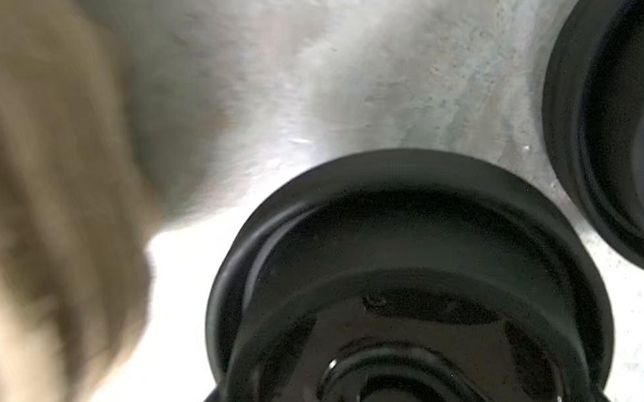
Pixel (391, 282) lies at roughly 3.0 inches from the camera.
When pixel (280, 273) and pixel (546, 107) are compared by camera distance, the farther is pixel (546, 107).
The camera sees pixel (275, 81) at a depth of 5.2 inches.
